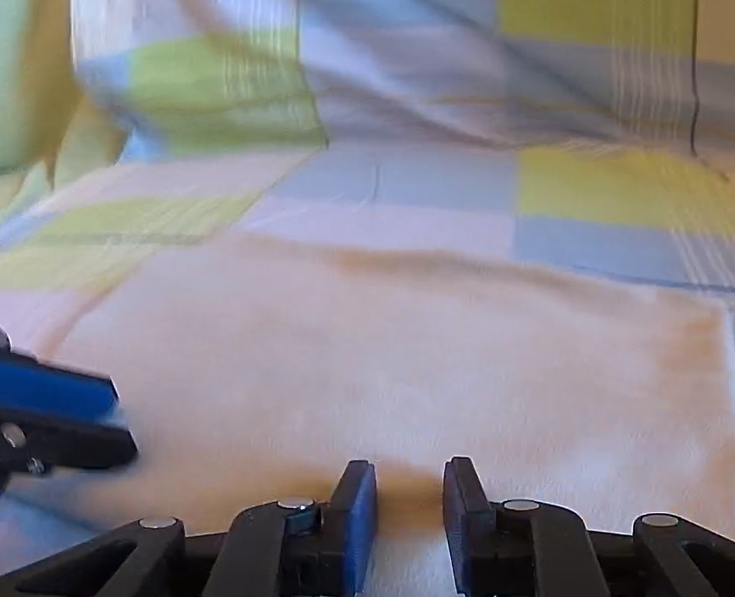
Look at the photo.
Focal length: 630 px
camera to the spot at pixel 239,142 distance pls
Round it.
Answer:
Approximately 56 cm.
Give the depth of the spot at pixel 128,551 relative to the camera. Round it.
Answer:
I'd say 8 cm.
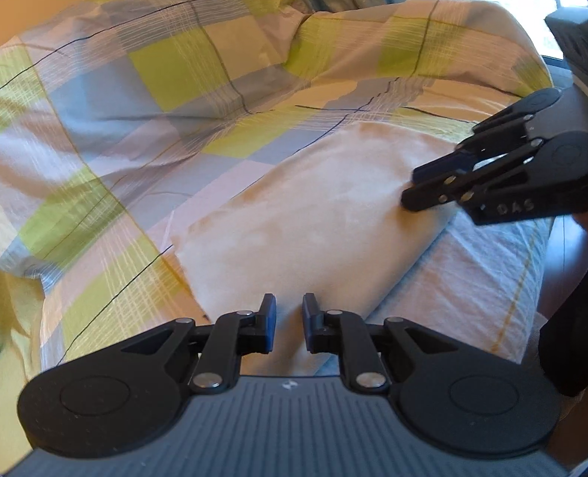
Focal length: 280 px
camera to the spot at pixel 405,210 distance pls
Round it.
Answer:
Approximately 19 cm.
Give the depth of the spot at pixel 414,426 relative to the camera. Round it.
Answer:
I'd say 4 cm.
